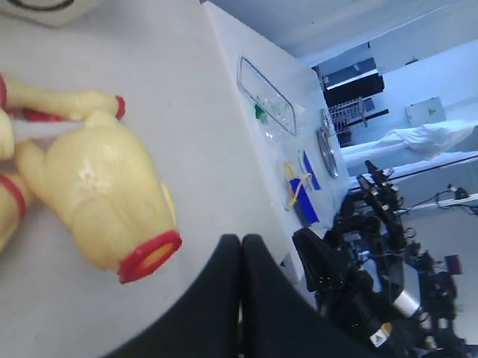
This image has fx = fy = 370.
Estimate how much forward motion is left before the fingertips draw even with the small chicken near (95,175).
A. 67 millimetres
B. 143 millimetres
B. 143 millimetres
How far does the small chicken near (95,175) sit to either side of the jaws?
A. 104 millimetres left
B. 104 millimetres right
A. 104 millimetres left
